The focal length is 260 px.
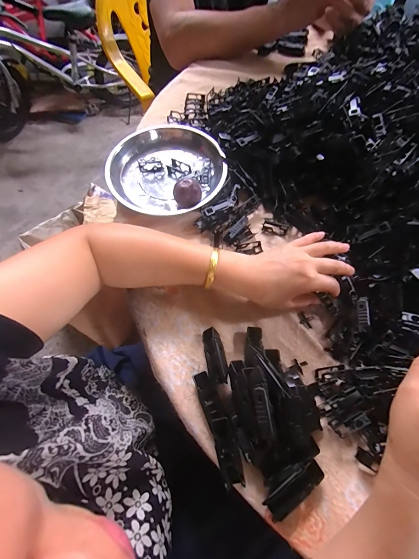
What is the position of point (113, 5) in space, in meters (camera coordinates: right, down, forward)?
(-0.365, -1.038, 0.973)

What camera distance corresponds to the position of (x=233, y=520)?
13.61 inches

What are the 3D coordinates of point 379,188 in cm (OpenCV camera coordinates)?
(22.6, -12.1, 34.1)

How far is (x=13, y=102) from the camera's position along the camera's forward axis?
1332 millimetres

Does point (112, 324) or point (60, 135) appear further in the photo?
point (60, 135)

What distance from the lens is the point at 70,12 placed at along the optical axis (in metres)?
1.230

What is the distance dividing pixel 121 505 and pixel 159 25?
2.870 ft

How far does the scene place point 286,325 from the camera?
0.338 meters

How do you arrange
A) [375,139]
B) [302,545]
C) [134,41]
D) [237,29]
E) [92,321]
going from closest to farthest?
[302,545] < [375,139] < [237,29] < [92,321] < [134,41]

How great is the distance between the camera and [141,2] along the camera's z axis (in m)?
1.024

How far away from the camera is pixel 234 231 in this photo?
14.52 inches

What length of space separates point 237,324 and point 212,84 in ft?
1.665

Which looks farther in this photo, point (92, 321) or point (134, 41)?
point (134, 41)

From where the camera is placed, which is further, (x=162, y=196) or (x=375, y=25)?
(x=375, y=25)

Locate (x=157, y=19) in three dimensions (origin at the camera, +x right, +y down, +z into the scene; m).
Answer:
(-0.120, -0.596, 0.588)

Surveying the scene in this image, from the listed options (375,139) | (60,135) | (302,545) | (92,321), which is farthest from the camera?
(60,135)

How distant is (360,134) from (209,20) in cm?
44.2

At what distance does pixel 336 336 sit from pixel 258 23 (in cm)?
65.5

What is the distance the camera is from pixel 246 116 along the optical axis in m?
0.414

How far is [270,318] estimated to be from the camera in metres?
0.341

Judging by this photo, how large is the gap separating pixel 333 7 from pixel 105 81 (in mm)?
1535

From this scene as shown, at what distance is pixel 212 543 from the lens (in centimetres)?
33.8

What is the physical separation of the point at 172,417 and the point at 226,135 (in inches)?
18.54
